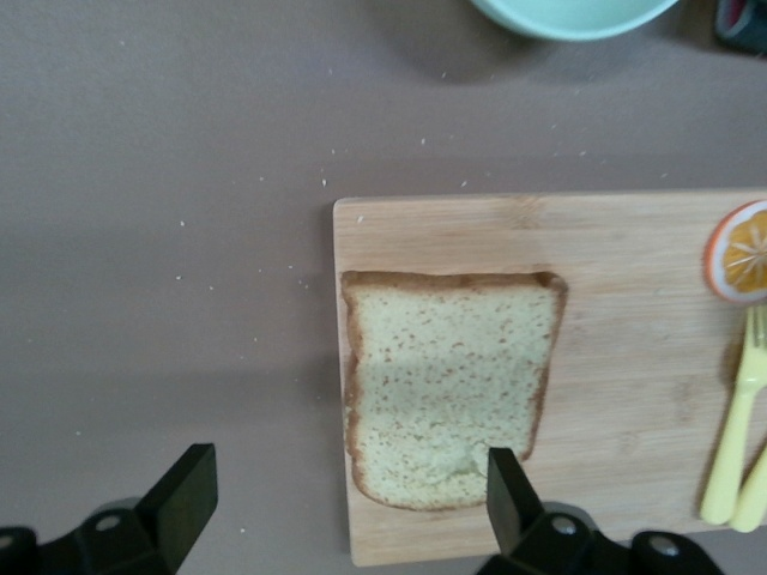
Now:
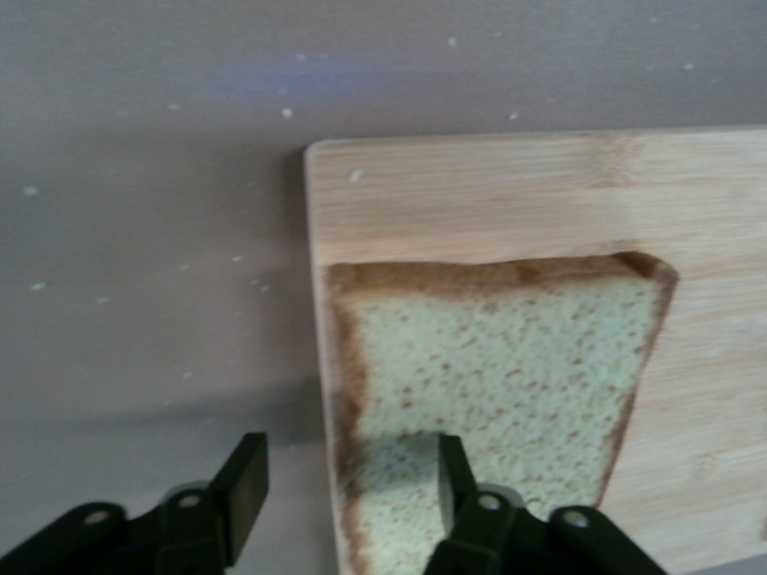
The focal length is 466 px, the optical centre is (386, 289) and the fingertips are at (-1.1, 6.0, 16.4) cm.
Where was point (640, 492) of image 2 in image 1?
[577, 458]
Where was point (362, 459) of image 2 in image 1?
[359, 394]
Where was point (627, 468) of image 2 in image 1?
[562, 436]
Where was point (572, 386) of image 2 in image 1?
[500, 358]
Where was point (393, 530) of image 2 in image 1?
[380, 450]
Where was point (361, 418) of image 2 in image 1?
[358, 366]
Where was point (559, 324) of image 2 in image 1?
[486, 313]
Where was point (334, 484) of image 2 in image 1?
[344, 416]
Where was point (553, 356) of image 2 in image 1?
[484, 335]
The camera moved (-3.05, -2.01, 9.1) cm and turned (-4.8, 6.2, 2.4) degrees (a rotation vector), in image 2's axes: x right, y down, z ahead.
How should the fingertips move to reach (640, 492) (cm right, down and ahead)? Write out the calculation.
In image 1: (577, 458)
Lens distortion: small
Without the rotation = (577, 458) rotated by (4.8, -6.2, -2.4) degrees = (522, 403)
Parallax in x = 522 - 640 = -118 px
Pixels from centre = 522 - 386 = 136 px
Depth = (focal length * move right - pixels from centre * move ahead) / parallax = (466 * (-3.05) - 136 * 9.1) / (-118) = (-1421.3 - 1237.6) / (-118) = -2658.9 / (-118) = 22.5 cm
Right of the camera ≈ 12.4 cm
Down from the camera ≈ 10.0 cm
From the fingertips = (right, down, depth) - fingertips = (12.4, 10.0, 22.5) - (-1.1, 6.0, 16.4) = (13.5, 4.0, 6.1) cm
Between the fingers? no
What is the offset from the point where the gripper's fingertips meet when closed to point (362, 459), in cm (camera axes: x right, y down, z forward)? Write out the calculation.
In image 1: (359, 394)
Lens distortion: small
Without the rotation = (359, 394) rotated by (4.8, -6.2, -2.4) degrees = (312, 357)
Parallax in y = 357 - 459 = -102 px
Pixels from centre = 357 - 289 = 68 px
Depth = (focal length * move down - pixels from centre * move ahead) / parallax = (466 * (-2.01) - 68 * 9.1) / (-102) = (-936.66 - 618.8) / (-102) = -1555.46 / (-102) = 15.2 cm
Right of the camera = (x - centre x) * depth / focal length = (362 - 386) * 15.2 / 466 = -0.8 cm
Down from the camera = (y - centre y) * depth / focal length = (459 - 289) * 15.2 / 466 = 5.5 cm
From the fingertips = (right, down, depth) - fingertips = (-0.8, 5.5, 15.2) - (-1.1, 6.0, 16.4) = (0.3, -0.5, -1.2) cm
Between the fingers? yes
